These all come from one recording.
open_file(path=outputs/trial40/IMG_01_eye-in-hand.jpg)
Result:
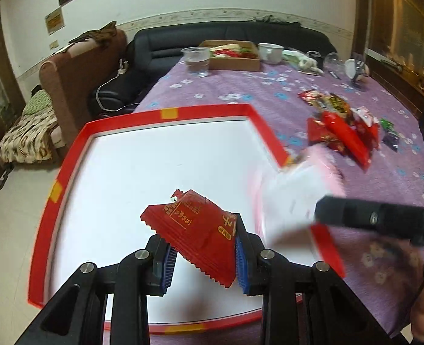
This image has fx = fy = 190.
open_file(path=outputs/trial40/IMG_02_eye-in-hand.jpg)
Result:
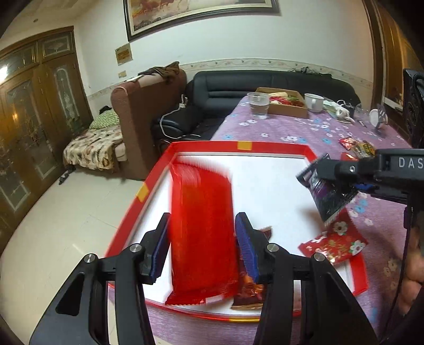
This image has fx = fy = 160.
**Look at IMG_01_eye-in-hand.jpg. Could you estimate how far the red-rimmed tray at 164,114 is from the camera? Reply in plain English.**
The depth is 26.1 cm.

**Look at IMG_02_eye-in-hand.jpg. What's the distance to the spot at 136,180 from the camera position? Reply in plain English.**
152.8 cm.

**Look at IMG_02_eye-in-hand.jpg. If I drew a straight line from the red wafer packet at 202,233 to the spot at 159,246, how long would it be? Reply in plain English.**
Approximately 3.2 cm.

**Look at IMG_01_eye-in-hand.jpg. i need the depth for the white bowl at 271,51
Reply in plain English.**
Somewhere near 48.3 cm.

